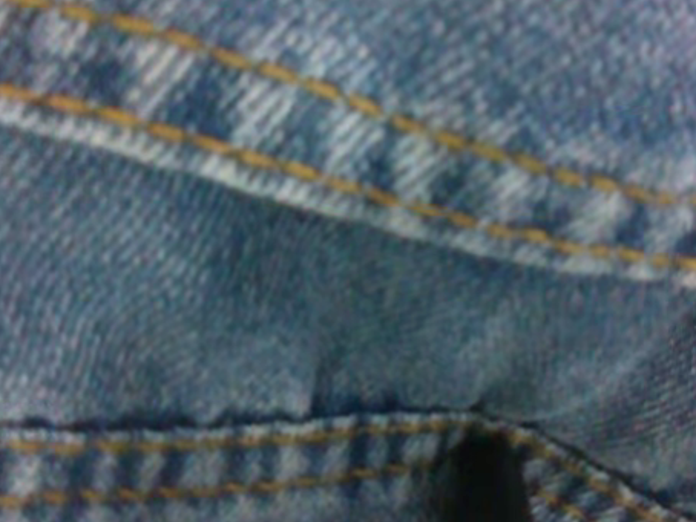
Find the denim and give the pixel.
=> column 319, row 294
